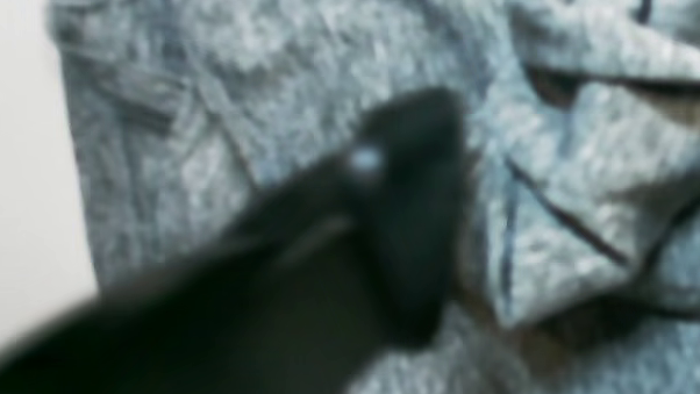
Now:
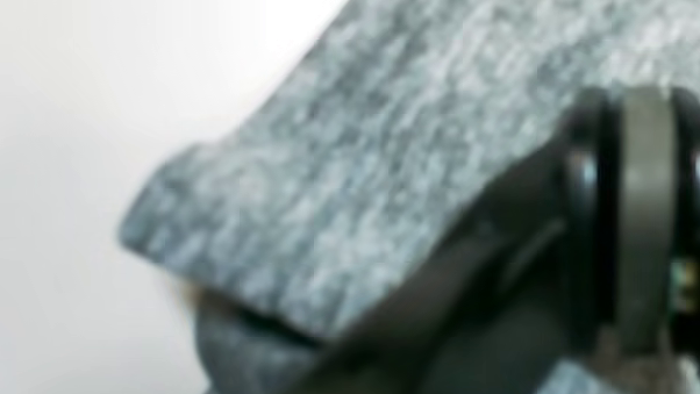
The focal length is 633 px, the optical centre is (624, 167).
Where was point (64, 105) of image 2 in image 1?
out of view
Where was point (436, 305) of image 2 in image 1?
on the gripper
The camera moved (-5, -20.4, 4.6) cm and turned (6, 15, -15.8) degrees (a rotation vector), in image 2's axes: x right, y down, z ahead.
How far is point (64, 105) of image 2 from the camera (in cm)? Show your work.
Same point in image 1: out of view, so can't triangulate
Depth by eye ≈ 12.1 cm
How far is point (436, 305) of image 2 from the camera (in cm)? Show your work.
Same point in image 1: it moves with the camera, so can't triangulate
Depth by eye ≈ 7.0 cm
